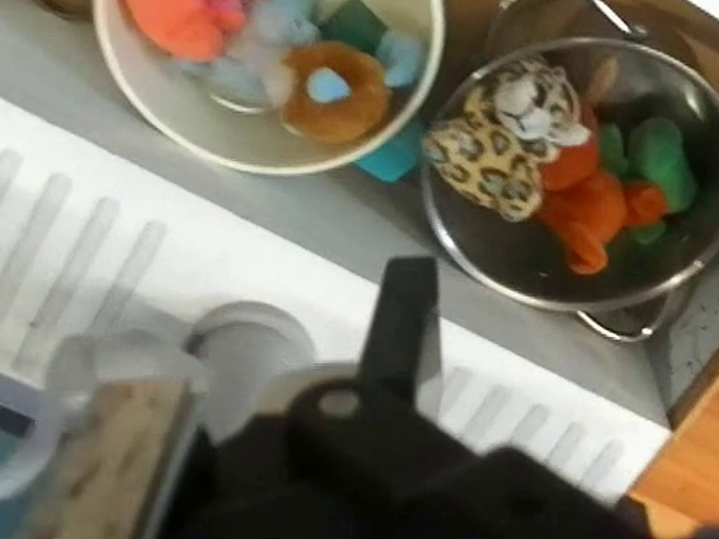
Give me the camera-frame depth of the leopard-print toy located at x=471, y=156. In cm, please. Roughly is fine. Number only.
40
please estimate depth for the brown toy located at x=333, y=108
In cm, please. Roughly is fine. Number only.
40
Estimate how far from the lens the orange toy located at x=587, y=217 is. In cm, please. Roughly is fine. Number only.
43
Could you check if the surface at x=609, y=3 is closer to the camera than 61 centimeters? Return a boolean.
True
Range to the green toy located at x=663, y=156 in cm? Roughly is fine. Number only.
44
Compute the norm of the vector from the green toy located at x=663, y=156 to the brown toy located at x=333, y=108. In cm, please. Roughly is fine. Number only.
14
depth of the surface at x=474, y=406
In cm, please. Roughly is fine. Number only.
43
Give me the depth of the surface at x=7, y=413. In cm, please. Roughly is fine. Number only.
44
